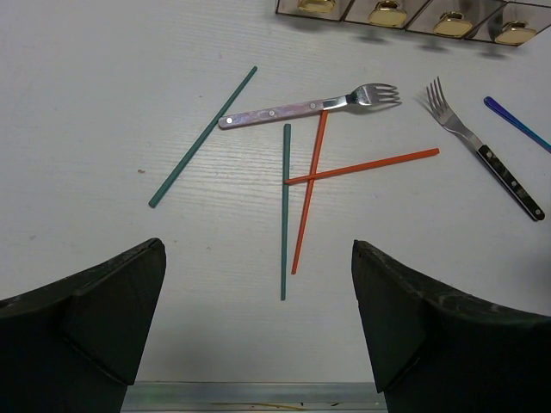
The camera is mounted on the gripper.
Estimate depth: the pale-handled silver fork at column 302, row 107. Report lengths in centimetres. Depth: 36.8 centimetres.
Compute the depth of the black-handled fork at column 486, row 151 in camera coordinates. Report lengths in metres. Maybe 0.393 metres.
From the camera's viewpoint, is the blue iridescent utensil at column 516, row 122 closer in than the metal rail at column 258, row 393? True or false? False.
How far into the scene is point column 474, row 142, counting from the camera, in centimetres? 39.6 centimetres or so.
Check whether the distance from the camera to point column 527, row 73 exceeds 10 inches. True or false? True.
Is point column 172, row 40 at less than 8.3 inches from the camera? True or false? False.
